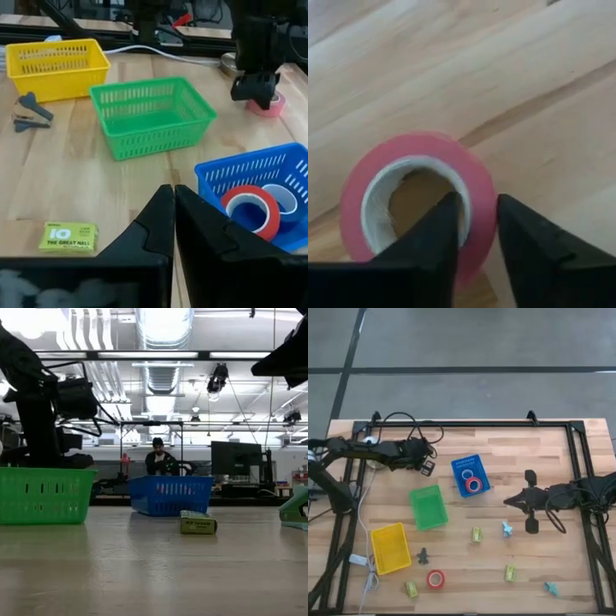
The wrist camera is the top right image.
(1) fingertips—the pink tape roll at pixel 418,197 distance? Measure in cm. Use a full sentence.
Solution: The pink tape roll at pixel 418,197 is located 3 centimetres from the end effector's fingertips.
